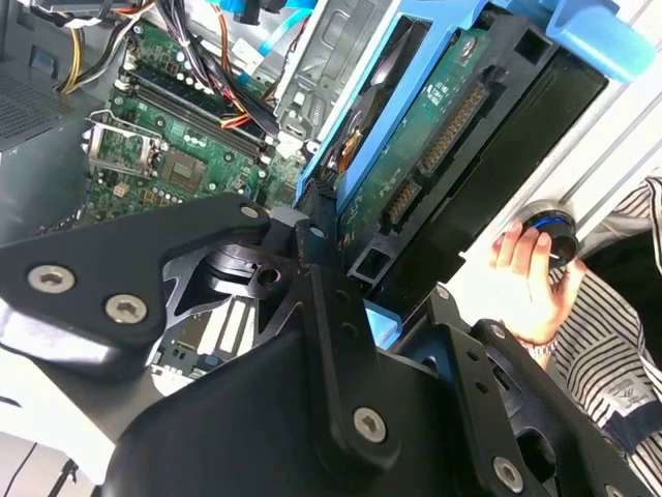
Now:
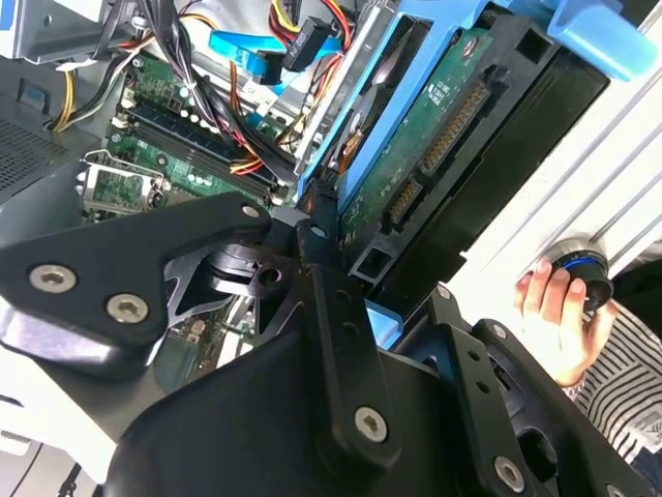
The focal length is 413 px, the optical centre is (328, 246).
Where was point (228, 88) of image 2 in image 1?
[219, 54]
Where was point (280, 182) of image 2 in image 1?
[268, 139]
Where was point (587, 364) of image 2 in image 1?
[558, 321]
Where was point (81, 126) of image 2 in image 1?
[86, 90]
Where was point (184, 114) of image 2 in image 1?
[180, 77]
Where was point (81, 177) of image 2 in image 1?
[86, 135]
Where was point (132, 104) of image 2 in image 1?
[133, 66]
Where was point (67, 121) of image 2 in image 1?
[74, 84]
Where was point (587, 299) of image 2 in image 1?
[555, 256]
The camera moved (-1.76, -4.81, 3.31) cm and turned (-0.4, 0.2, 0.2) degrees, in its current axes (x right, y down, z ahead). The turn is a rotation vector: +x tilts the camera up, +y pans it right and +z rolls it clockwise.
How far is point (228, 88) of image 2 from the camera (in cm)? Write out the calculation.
Same point in image 1: (219, 54)
Lens distortion: small
With the camera's turn undone = (219, 54) rotated by (0.4, -0.2, -0.2) degrees = (216, 51)
Disparity in y = 51 − 88 = -37 px
Pixels from centre = 51 − 246 = -195 px
Depth = (focal length × move down − pixels from centre × move ahead) / disparity = (413 × (-4.81) − (-195) × 3.31) / (-37) = (-1986.53 − (-645.45)) / (-37) = -1341.08 / (-37) = 36.2 cm
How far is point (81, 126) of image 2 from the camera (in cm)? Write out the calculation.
Same point in image 1: (86, 90)
Lens distortion: small
With the camera's turn undone = (86, 90) rotated by (0.4, -0.2, -0.2) degrees = (83, 87)
Disparity in y = 87 − 126 = -39 px
Pixels from centre = 87 − 246 = -159 px
Depth = (focal length × move down − pixels from centre × move ahead) / disparity = (413 × (-4.81) − (-159) × 3.31) / (-39) = (-1986.53 − (-526.29)) / (-39) = -1460.24 / (-39) = 37.4 cm
